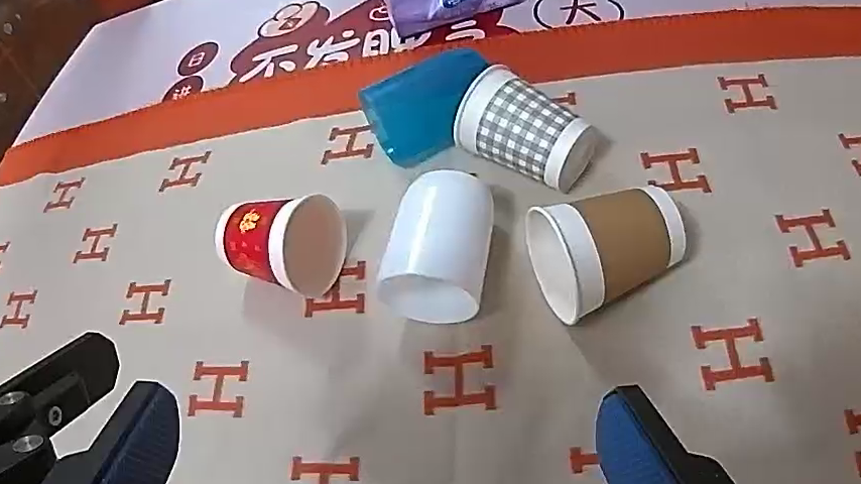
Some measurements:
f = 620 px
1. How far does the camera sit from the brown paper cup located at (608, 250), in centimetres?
34.6 centimetres
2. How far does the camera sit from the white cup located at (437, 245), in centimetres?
38.8 centimetres
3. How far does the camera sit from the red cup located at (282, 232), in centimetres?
41.2 centimetres
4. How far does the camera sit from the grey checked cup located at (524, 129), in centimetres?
42.7 centimetres
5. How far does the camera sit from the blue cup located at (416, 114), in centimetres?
48.4 centimetres
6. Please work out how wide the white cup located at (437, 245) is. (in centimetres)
6.6 centimetres
